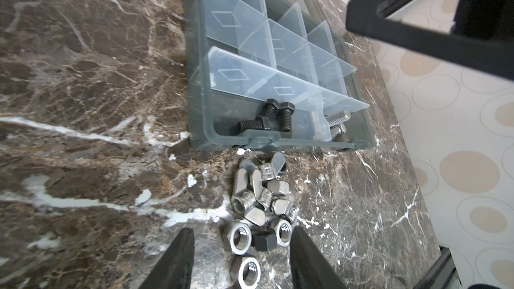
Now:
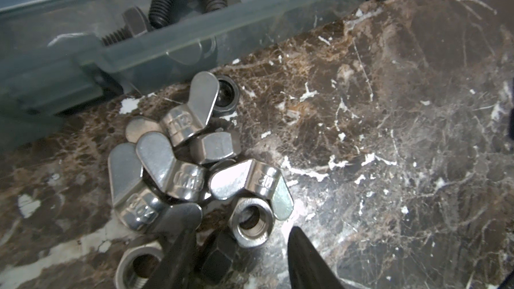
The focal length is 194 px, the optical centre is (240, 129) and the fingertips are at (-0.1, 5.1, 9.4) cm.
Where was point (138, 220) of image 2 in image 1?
[246, 208]
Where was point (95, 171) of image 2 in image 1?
[221, 177]
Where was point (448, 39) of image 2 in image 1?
[360, 181]
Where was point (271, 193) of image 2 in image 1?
[294, 221]
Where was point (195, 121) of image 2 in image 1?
[273, 173]
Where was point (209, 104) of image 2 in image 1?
[279, 168]
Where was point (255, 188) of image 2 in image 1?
[288, 216]
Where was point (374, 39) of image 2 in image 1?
[333, 167]
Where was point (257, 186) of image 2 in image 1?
[289, 215]
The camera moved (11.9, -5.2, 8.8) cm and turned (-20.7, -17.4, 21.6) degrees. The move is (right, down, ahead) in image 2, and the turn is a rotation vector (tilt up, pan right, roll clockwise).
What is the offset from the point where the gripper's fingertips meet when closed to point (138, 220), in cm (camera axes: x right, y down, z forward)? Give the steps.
In image 1: (246, 208)
Lens distortion: small
Corrected for the turn = (246, 208) rotated by (20.7, 17.4, -21.6) degrees = (320, 119)
Shift in x = 320 - 138 = 182 px
Pixels from centre = 320 - 240 = 80 px
Depth = (focal length * move right - pixels from centre * move ahead) / shift = (194 * 11.9 - 80 * 8.8) / 182 = (2308.6 - 704) / 182 = 1604.6 / 182 = 8.8 cm
Right of the camera ≈ -4.7 cm
Down from the camera ≈ 3.9 cm
Offset = (right, down, depth) - fingertips = (-4.7, 3.9, 8.8) - (-0.1, 5.1, 9.4) = (-4.6, -1.2, -0.6) cm
Between the fingers? maybe
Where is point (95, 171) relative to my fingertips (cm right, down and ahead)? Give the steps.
In image 1: (221, 177)
Lens distortion: small
Corrected for the turn = (221, 177) rotated by (20.7, 17.4, -21.6) degrees = (285, 100)
Shift in x = 285 - 95 = 190 px
Pixels from centre = 285 - 240 = 45 px
Depth = (focal length * move right - pixels from centre * move ahead) / shift = (194 * 11.9 - 45 * 8.8) / 190 = (2308.6 - 396) / 190 = 1912.6 / 190 = 10.1 cm
Right of the camera ≈ -7.6 cm
Down from the camera ≈ 2.0 cm
Offset = (right, down, depth) - fingertips = (-7.6, 2.0, 10.1) - (-0.1, 5.1, 9.4) = (-7.5, -3.1, 0.7) cm
Between the fingers? no
